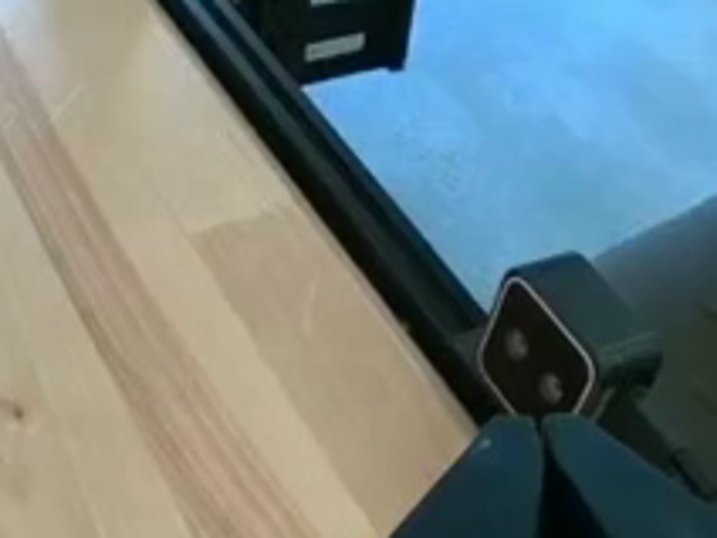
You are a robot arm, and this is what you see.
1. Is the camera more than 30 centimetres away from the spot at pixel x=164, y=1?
yes
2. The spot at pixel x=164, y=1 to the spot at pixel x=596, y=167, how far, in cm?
Around 136 centimetres, point to point.
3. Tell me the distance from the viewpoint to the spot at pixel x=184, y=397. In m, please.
Maybe 0.35 metres.
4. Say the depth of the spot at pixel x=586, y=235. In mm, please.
Roughly 1663 millimetres from the viewpoint.
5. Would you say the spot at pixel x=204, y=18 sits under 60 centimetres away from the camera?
yes
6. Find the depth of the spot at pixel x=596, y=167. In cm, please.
Around 179 centimetres.
